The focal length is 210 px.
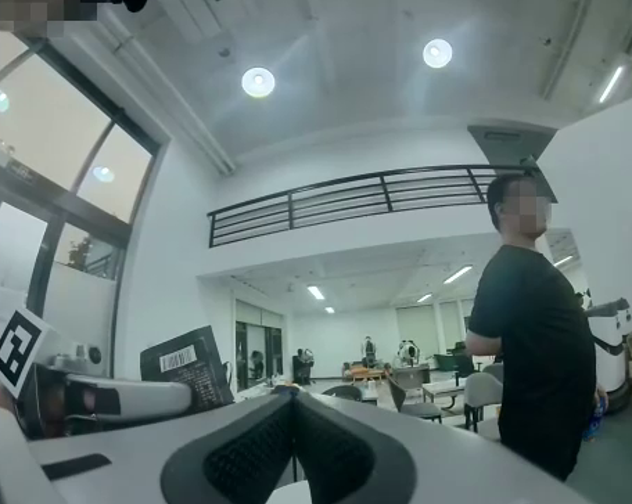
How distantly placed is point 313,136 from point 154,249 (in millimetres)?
3732

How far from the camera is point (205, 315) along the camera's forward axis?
11.098 ft

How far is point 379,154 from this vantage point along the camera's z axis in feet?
13.01

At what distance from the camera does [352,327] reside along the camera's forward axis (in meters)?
6.80

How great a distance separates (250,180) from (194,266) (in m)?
2.15

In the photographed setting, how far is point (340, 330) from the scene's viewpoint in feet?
22.36

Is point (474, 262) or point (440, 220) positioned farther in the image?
point (474, 262)

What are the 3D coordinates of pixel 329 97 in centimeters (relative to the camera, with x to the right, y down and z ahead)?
(30.0, -291.7, 364.4)

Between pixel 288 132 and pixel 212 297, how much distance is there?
3682 mm

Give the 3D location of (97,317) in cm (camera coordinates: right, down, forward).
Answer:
(-278.9, 72.7, 176.8)

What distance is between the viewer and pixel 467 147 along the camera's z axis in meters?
3.74

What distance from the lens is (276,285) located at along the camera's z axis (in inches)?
194.89

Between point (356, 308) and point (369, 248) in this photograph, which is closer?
point (369, 248)

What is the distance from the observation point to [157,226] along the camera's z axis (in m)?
2.70

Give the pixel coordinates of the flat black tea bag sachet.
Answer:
[178,352]

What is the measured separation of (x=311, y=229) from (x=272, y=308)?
387.4cm

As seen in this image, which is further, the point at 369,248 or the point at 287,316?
the point at 287,316

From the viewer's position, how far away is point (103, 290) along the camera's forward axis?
6.392 feet
